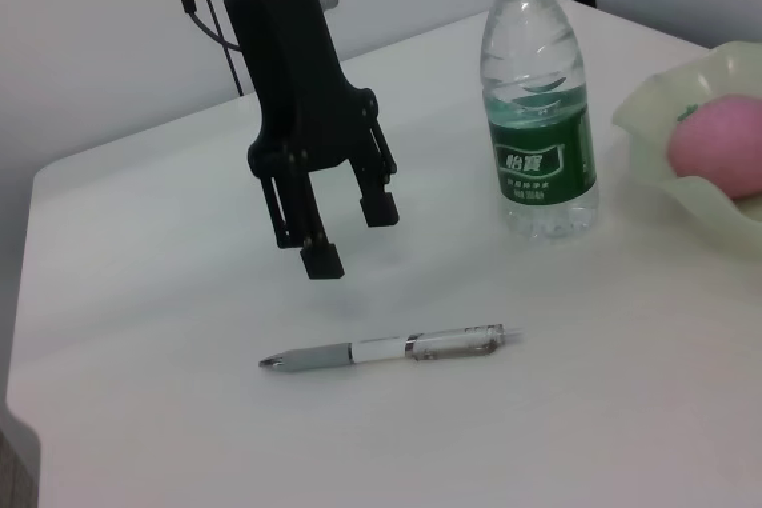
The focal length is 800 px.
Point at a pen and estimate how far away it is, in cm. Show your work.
Pixel: (470, 342)
Edges: (263, 367), (509, 337)
Span in pixels = sqrt((509 - 263)**2 + (367 - 337)**2) = 248 px
Physical span ~ 14.1 cm
Depth = focal length * physical span / span in pixels = 800 * 14.1 / 248 = 45.5 cm
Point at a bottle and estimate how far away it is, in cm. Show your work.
Pixel: (532, 64)
Edges: (484, 95), (583, 84)
Span in pixels = sqrt((583 - 484)**2 + (95 - 84)**2) = 100 px
Physical span ~ 5.5 cm
Depth = focal length * physical span / span in pixels = 800 * 5.5 / 100 = 44.0 cm
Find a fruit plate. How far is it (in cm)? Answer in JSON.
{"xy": [669, 95], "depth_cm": 53.1}
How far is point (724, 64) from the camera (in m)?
0.55
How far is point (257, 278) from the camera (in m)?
0.55
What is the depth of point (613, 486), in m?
0.34
